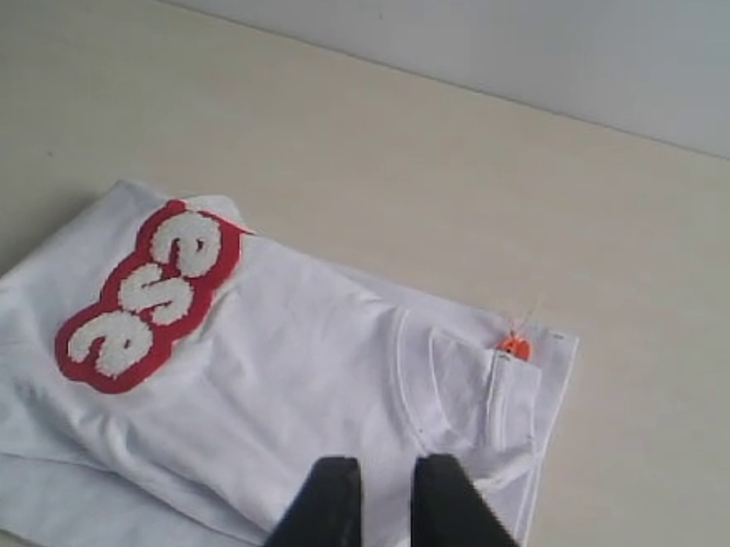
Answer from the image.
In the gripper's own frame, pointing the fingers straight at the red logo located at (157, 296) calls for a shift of 0.13 meters left and 0.10 meters down.
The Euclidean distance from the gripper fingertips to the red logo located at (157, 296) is 0.38 meters.
